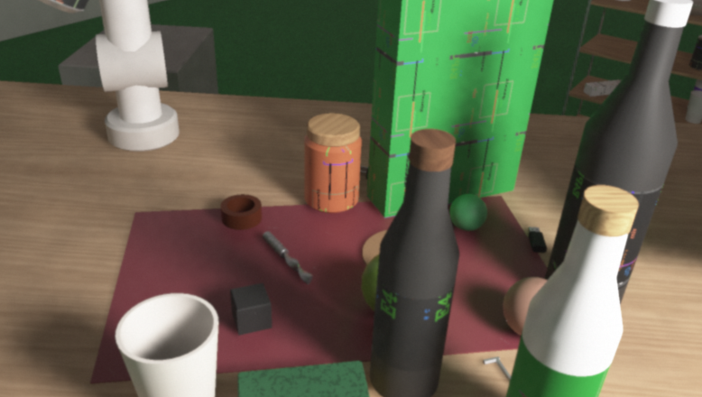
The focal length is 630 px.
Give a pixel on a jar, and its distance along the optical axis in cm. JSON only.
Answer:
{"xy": [332, 162], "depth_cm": 71.1}

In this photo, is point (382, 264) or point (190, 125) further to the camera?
point (190, 125)

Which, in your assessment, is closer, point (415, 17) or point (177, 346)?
point (177, 346)

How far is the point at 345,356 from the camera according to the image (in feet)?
1.84

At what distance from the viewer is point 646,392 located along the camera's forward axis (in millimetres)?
541

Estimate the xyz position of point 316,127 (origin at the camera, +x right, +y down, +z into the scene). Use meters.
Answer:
(-0.039, -0.080, 0.711)

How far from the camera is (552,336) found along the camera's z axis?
15.65 inches

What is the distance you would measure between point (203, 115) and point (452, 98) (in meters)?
0.44

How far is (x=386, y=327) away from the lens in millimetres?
484

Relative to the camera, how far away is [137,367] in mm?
429

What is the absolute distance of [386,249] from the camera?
0.46 metres

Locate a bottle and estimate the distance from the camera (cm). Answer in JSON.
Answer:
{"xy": [416, 277], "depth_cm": 44.7}

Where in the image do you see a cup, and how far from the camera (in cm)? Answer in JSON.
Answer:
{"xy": [171, 338], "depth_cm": 49.5}

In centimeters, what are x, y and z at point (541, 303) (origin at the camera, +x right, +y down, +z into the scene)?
(12.4, 6.8, 40.7)

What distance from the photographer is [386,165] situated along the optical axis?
0.72 m

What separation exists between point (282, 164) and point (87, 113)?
13.48 inches

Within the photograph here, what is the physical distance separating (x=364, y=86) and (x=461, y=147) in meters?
2.22

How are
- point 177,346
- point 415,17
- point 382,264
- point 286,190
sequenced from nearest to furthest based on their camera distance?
point 382,264, point 177,346, point 415,17, point 286,190

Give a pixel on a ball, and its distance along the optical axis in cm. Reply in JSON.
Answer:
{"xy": [468, 212], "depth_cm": 70.8}

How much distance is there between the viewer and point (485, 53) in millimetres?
685

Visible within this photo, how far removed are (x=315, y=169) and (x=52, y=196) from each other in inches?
12.86
